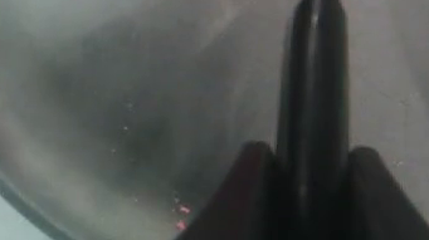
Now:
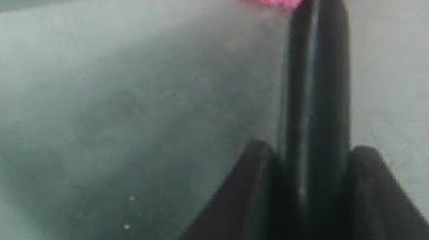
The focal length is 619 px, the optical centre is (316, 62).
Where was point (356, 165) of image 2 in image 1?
on the gripper
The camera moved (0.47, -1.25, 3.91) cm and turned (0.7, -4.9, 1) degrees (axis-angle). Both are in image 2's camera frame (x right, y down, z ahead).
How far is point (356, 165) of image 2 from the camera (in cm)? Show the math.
Match in image 1: it moves with the camera, so can't triangulate
Depth: about 11.3 cm
